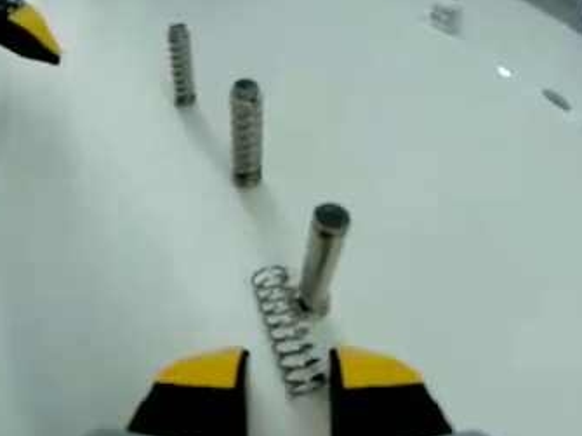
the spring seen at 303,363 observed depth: 12.5 cm.
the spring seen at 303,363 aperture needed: 1.6 cm.
